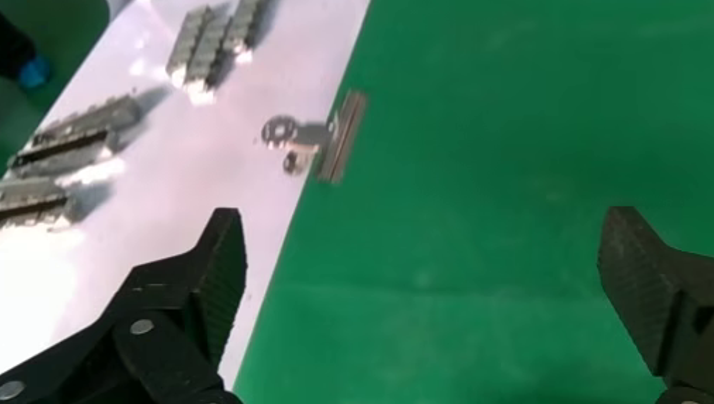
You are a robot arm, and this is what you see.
Q: For this image, determine the depth of the spot at pixel (186, 232). Answer in millimetres. No need to be exact.
A: 563
Q: Give me the range from the camera to the spot at pixel (577, 112). Answer in millimetres. No need to be exact.
A: 353
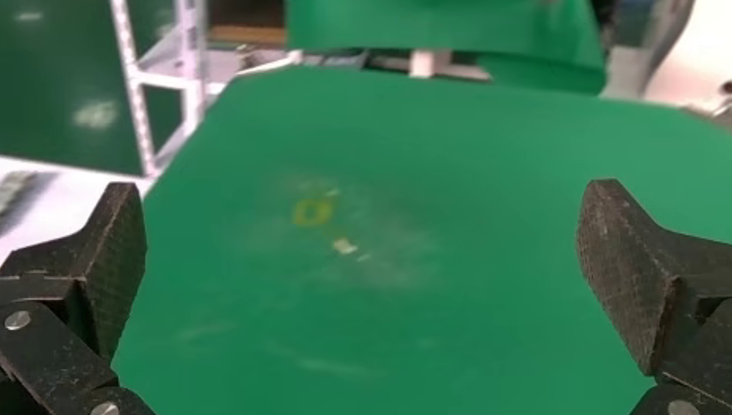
Q: For this image, determine the depth of the spot at pixel (399, 218). Answer in millimetres. No need to be exact.
A: 639
Q: Give me the range from the camera to the spot at pixel (499, 338). Answer in millimetres. No need to be exact.
A: 535
